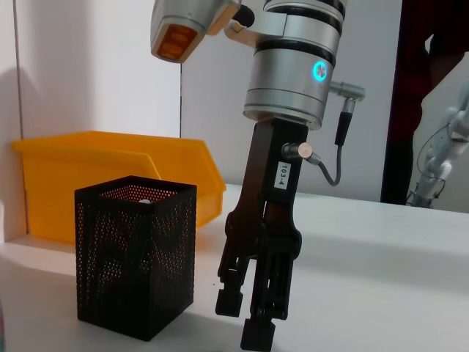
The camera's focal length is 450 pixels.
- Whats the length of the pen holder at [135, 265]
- approximately 13.8cm
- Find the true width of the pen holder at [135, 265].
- approximately 9.8cm
